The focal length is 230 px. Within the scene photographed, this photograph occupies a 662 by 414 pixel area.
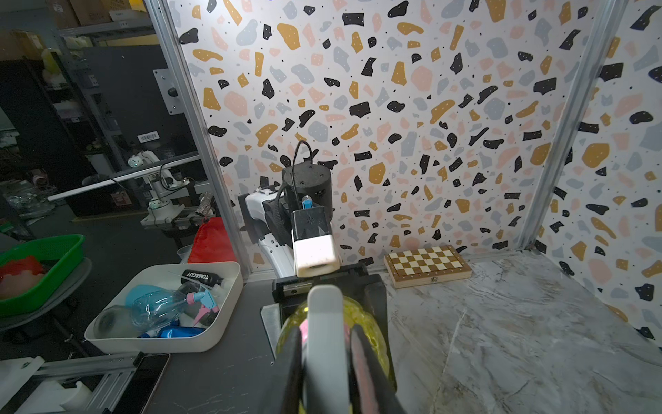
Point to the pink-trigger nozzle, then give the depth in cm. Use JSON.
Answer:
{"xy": [205, 299], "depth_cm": 63.9}

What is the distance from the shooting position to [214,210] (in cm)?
85.5

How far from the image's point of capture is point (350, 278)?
23.6 cm

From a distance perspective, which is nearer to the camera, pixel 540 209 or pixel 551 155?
pixel 551 155

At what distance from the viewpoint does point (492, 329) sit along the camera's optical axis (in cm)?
58.4

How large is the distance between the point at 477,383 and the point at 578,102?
71.6 centimetres

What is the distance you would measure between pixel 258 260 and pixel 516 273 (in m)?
0.843

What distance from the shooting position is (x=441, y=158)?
2.339 feet

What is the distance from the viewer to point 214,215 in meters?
0.844

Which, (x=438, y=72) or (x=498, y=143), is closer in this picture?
(x=438, y=72)

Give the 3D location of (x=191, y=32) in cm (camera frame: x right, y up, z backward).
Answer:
(-31.1, 37.1, -53.4)

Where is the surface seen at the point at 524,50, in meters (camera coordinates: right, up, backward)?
(0.506, 0.369, -0.591)

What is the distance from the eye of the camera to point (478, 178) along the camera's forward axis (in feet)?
2.439

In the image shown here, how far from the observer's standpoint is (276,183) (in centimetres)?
72.1

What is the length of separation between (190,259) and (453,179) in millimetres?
907

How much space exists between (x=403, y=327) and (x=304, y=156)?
0.519 metres

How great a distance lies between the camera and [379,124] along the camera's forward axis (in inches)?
26.12

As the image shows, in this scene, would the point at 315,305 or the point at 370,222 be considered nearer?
the point at 315,305
